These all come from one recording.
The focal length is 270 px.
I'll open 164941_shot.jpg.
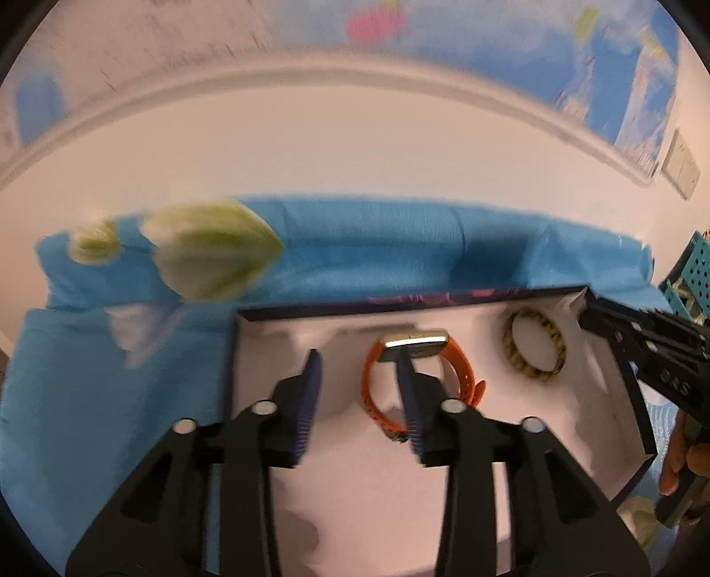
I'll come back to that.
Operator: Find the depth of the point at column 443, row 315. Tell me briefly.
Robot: Close to 17.2 centimeters.
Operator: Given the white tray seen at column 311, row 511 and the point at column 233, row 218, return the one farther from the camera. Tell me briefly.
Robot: The point at column 233, row 218, I'd say.
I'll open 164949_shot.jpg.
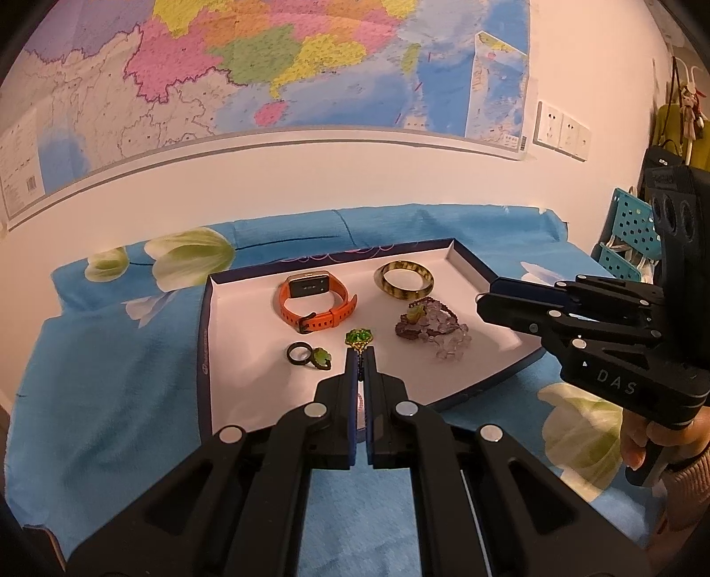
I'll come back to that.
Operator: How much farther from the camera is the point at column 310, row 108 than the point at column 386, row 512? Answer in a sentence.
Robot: I'd say 14.1 centimeters.
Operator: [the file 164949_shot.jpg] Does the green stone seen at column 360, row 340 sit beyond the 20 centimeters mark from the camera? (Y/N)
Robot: N
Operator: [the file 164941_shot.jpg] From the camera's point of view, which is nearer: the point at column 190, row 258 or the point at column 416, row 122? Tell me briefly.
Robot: Should be the point at column 416, row 122.
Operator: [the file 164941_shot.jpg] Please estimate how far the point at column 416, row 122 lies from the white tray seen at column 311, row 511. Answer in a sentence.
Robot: They're about 24.4 centimeters apart.
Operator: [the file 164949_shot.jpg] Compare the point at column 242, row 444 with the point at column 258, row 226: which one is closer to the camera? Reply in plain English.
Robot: The point at column 242, row 444, by the look of it.
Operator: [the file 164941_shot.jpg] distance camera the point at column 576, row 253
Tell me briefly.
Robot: Around 24.6 centimeters.
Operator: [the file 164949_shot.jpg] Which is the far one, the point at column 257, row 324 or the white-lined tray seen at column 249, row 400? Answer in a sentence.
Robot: The point at column 257, row 324 is further.
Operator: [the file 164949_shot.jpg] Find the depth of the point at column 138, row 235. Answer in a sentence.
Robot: That's 27.1 centimeters.
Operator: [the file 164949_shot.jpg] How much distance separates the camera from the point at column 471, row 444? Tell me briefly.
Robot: Close to 6.7 centimeters.
